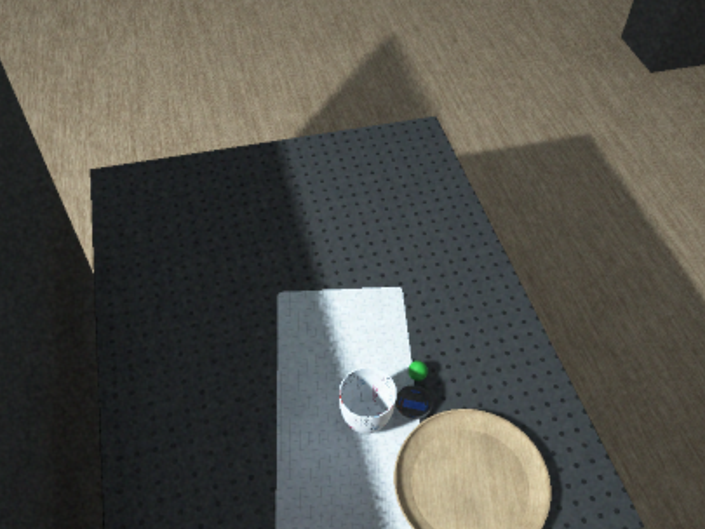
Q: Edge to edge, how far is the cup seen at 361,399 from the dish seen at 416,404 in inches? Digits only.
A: 0.6
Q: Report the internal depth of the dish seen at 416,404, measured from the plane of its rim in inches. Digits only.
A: 0.4
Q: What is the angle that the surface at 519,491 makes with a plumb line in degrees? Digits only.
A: 90
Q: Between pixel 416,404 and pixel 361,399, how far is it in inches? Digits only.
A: 3.7
